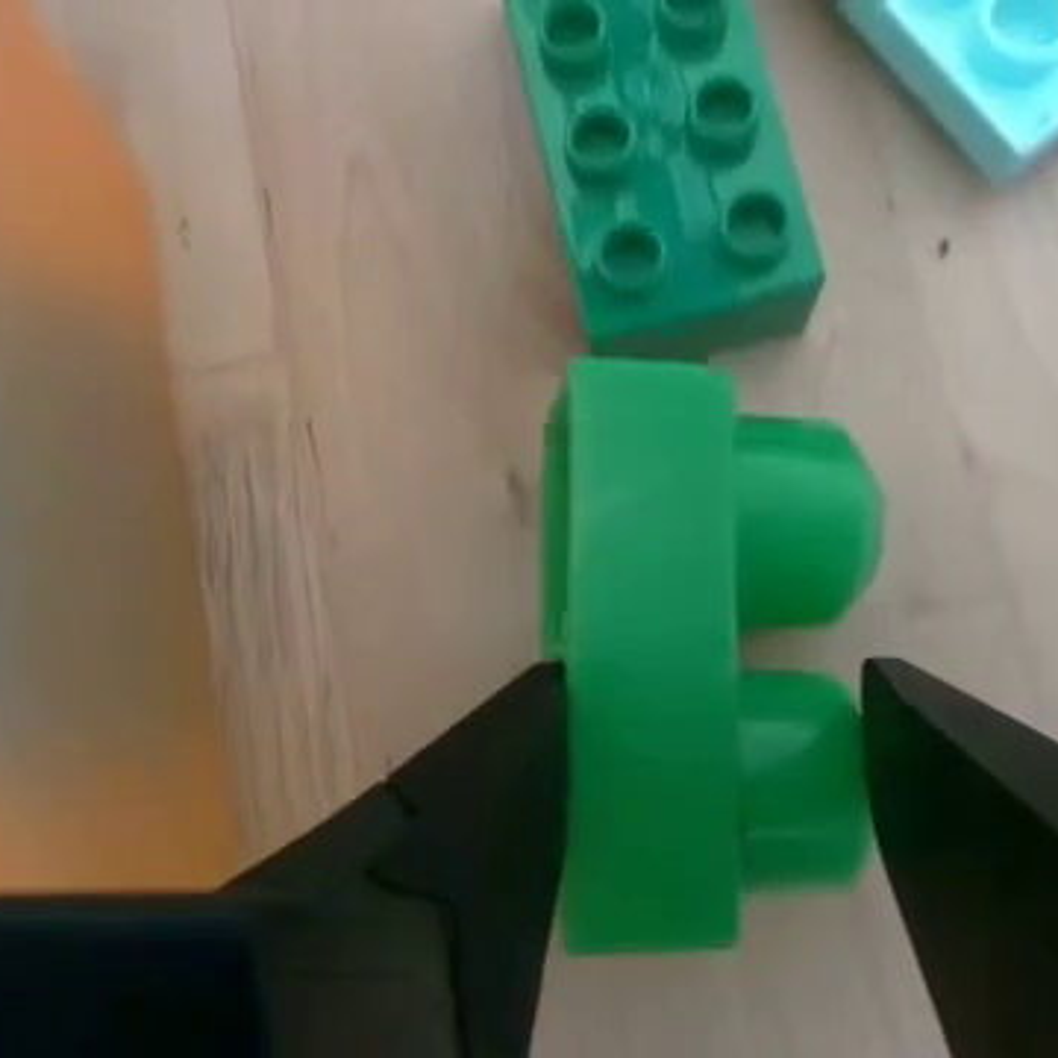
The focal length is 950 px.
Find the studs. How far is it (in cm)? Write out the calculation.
Location: (806, 809)
Opposite edges: (799, 672), (806, 884)
Size in pixels = sqrt((806 - 799)**2 + (884 - 672)**2) = 212 px
Physical size ~ 2.2 cm
Distance = focal length * physical size / size in pixels = 950 * 2.2 / 212 = 9.9 cm
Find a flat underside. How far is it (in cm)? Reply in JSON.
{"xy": [580, 739], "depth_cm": 9.4}
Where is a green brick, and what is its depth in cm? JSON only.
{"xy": [674, 706], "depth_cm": 9.6}
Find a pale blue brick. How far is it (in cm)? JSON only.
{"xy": [1012, 63], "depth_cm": 12.5}
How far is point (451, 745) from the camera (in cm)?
8.1
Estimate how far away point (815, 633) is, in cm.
12.5
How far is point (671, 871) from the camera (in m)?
0.093
